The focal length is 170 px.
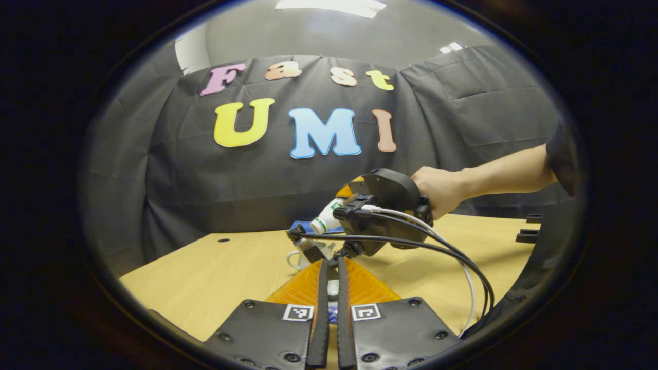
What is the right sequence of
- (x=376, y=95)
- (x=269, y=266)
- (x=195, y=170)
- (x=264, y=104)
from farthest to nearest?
(x=376, y=95)
(x=264, y=104)
(x=195, y=170)
(x=269, y=266)

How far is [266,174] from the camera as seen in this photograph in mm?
779

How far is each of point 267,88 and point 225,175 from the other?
66.8 centimetres

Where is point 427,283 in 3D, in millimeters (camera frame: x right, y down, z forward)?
(191, 209, 227)

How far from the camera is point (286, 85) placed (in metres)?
0.83

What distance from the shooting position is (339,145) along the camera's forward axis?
0.86 meters

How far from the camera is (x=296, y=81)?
0.85 metres

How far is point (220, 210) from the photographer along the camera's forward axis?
727 mm

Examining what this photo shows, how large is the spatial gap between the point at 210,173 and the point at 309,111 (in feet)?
2.22

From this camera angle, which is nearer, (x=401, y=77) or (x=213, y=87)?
(x=213, y=87)

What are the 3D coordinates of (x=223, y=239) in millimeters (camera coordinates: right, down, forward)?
(-519, 272, 639)

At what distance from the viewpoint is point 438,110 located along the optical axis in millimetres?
807

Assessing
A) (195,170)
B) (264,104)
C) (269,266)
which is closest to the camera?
(269,266)

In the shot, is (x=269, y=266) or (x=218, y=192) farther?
(x=218, y=192)

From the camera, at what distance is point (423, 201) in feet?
0.67

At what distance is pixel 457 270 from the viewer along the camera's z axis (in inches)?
9.26

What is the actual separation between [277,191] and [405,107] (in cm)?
108.6

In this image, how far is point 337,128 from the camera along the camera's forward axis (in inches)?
34.04

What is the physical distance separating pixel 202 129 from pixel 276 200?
0.69 metres

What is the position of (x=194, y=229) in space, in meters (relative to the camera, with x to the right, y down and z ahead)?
(-0.798, 0.263, 0.686)

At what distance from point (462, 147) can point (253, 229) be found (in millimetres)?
1294

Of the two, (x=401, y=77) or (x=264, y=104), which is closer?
(x=264, y=104)

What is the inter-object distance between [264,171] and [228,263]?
1.757ft
